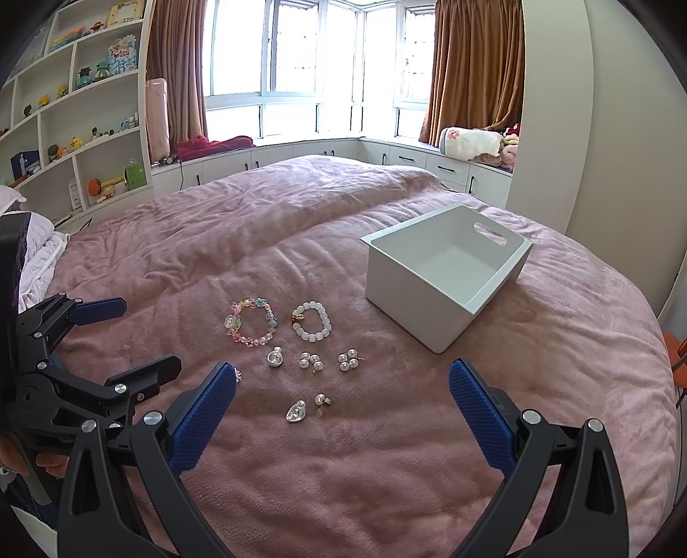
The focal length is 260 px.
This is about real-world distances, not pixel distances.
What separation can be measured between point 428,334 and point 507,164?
1656mm

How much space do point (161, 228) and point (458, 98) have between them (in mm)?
2312

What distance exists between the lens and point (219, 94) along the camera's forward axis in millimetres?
1604

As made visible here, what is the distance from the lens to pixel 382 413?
0.271m

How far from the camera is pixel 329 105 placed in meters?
2.398

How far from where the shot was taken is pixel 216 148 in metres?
1.398

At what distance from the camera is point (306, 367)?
313 mm

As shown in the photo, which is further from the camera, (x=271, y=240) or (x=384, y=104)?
(x=384, y=104)

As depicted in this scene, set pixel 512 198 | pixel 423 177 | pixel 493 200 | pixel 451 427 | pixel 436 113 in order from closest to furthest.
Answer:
pixel 451 427 → pixel 423 177 → pixel 512 198 → pixel 493 200 → pixel 436 113

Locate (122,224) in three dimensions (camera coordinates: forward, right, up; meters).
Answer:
(0.713, -0.837, 0.230)

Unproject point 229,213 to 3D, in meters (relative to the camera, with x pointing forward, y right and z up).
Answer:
(0.686, -0.328, 0.205)

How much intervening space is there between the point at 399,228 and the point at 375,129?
2.824m

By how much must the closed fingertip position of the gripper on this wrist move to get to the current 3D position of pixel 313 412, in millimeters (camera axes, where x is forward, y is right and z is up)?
(143, -35, -107)

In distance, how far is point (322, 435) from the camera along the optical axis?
0.823ft

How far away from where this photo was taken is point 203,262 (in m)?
0.443

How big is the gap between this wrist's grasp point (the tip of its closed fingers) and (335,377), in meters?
0.192

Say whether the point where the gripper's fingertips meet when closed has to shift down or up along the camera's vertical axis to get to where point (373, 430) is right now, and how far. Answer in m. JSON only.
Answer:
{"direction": "down", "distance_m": 0.121}

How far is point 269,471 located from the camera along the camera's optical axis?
0.211 m

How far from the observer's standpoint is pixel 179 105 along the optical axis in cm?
124.9

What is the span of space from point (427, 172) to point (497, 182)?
87.4cm

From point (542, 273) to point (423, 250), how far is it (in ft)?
0.994

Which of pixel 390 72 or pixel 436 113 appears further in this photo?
pixel 390 72

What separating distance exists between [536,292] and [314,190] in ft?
1.969

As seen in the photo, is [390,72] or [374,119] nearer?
[390,72]

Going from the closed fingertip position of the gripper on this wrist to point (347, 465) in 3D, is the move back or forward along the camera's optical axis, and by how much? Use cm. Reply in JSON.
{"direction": "forward", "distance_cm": 9.2}

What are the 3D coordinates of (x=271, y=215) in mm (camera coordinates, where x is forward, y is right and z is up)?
(561, -163, 157)

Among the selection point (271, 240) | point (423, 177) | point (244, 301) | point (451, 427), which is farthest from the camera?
point (423, 177)
